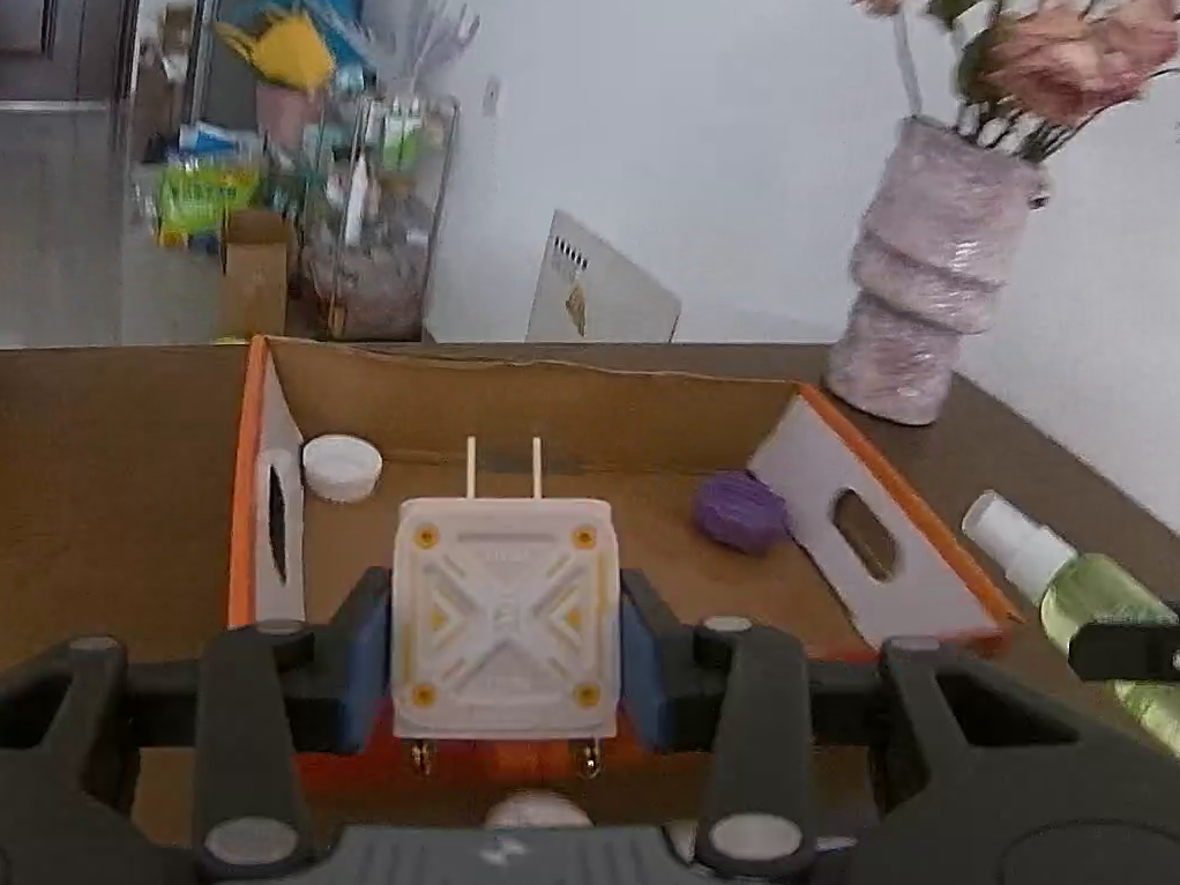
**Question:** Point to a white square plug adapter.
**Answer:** (502,614)

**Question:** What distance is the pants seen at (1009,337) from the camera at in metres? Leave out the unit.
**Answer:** Not in frame

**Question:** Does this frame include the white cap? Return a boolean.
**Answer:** True

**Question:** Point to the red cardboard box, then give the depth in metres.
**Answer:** (904,533), 0.413 m

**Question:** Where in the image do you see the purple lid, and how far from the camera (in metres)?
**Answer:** (737,512), 0.467 m

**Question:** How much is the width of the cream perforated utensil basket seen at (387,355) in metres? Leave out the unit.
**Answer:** No cream perforated utensil basket in this image

